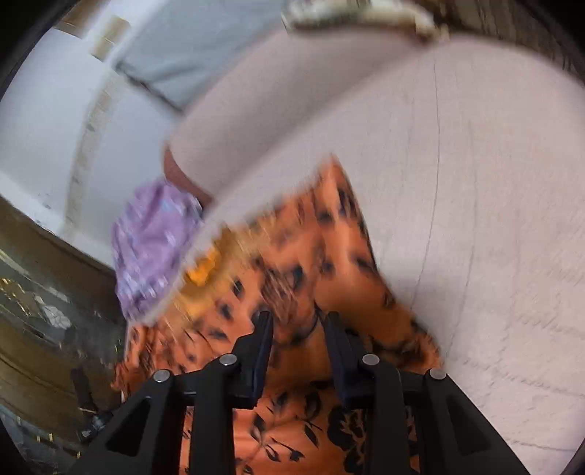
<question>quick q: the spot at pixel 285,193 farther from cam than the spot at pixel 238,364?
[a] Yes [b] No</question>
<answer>a</answer>
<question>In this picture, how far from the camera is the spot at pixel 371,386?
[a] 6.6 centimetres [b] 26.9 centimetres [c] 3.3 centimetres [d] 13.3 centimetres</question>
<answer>a</answer>
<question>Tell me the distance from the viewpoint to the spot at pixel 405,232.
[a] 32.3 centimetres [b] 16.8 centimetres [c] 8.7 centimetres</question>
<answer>b</answer>
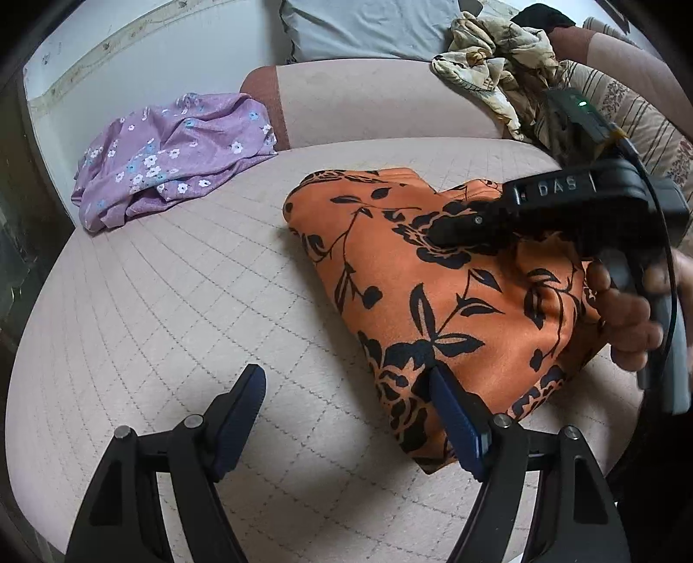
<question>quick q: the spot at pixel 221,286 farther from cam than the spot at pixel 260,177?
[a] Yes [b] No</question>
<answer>b</answer>
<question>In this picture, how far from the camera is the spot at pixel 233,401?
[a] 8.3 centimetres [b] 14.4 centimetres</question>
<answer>a</answer>
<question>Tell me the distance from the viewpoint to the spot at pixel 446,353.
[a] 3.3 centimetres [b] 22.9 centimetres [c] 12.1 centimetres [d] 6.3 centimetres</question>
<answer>c</answer>
